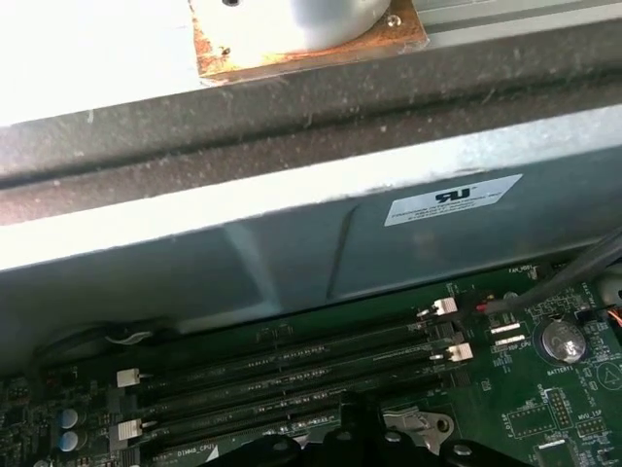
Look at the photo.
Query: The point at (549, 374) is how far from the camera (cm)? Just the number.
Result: 18.0
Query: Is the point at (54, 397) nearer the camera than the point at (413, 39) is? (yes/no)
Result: Yes.
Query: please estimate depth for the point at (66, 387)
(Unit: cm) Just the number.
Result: 17.6
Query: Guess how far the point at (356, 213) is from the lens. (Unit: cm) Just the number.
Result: 8.5
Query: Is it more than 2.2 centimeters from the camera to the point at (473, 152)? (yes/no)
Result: Yes.
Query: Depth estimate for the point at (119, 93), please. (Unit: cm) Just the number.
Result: 25.4
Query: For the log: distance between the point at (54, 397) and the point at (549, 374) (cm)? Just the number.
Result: 22.9
